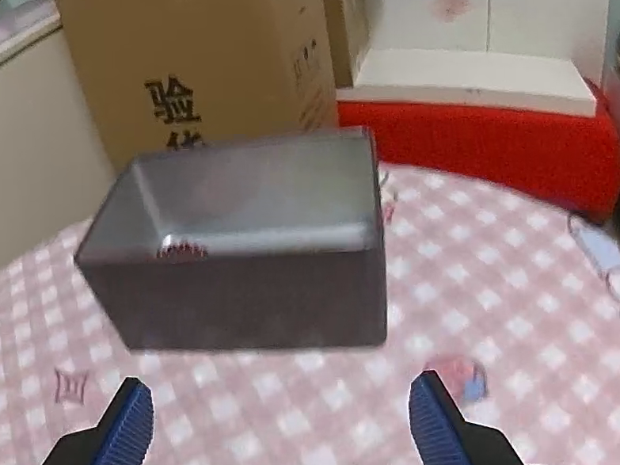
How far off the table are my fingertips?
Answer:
8cm.
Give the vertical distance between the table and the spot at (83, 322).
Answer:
0cm.
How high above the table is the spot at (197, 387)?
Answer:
0cm.
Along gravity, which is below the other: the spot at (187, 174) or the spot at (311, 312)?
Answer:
The spot at (311, 312).
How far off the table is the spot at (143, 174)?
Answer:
6cm.
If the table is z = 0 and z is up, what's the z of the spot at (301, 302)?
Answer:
4cm.
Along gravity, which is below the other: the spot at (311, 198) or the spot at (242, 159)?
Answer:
The spot at (311, 198).
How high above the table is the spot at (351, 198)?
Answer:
2cm.
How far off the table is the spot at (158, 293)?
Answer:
5cm.
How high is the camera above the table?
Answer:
20cm.
